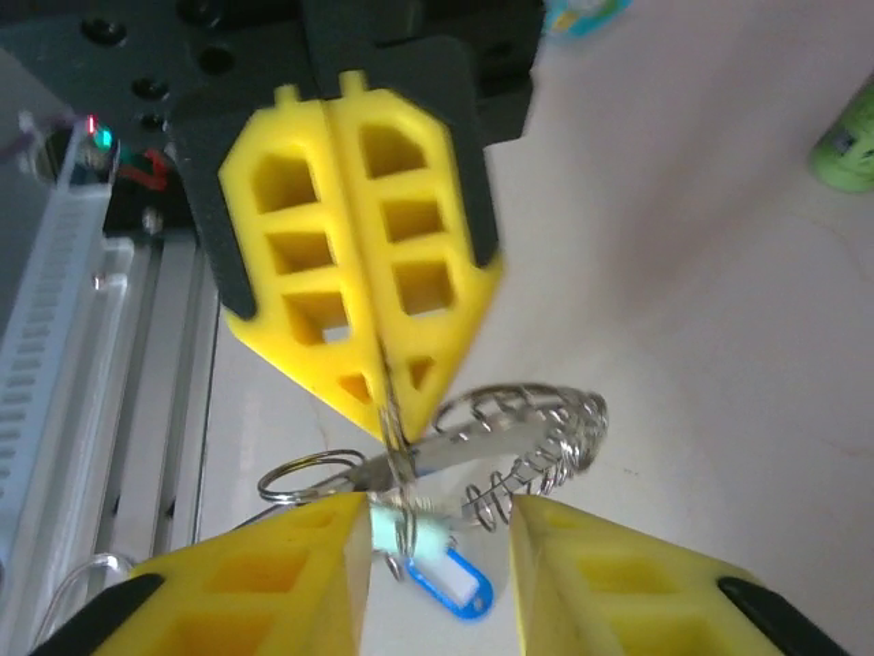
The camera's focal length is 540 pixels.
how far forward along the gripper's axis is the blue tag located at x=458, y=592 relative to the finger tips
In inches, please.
4.1 in.
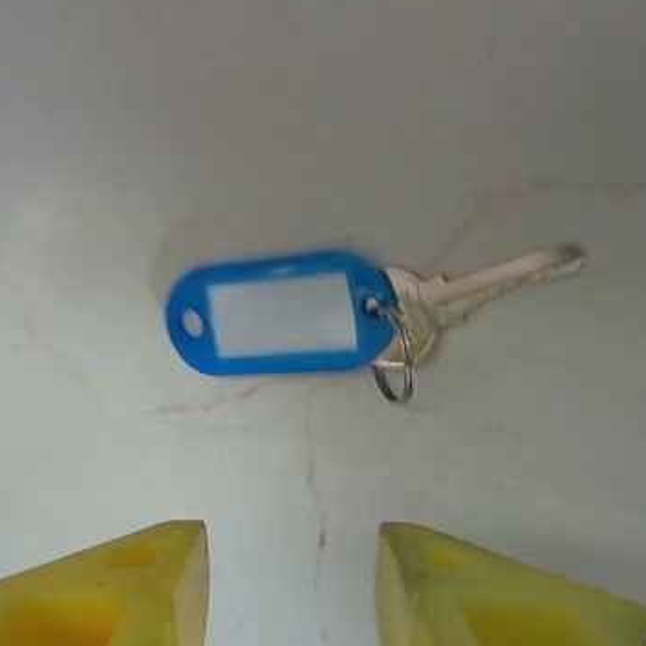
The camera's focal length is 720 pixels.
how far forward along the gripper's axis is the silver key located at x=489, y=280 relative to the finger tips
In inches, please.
1.6 in.
